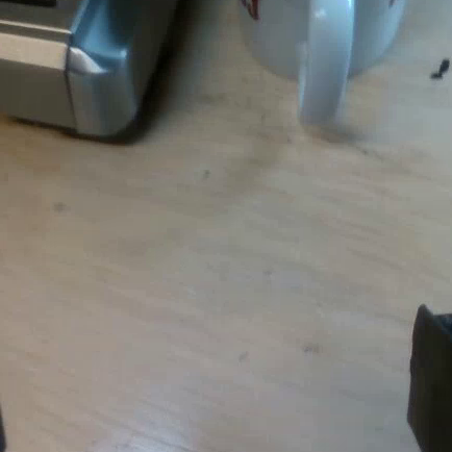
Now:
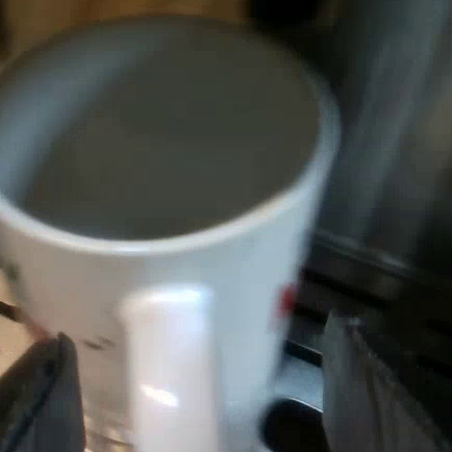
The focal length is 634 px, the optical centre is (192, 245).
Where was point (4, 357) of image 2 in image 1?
out of view
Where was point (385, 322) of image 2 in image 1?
out of view
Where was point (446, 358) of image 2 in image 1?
out of view
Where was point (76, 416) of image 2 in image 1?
on the gripper
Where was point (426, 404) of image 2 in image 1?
on the gripper
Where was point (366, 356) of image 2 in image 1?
on the gripper
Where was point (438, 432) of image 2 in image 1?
on the gripper
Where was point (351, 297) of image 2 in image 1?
out of view
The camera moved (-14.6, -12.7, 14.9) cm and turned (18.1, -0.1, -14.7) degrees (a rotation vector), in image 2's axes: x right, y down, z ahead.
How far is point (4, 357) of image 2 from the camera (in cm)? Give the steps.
Same point in image 1: out of view, so can't triangulate
Depth by eye ≈ 21.0 cm
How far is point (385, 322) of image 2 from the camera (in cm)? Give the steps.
Same point in image 1: out of view, so can't triangulate
Depth by eye ≈ 21.7 cm
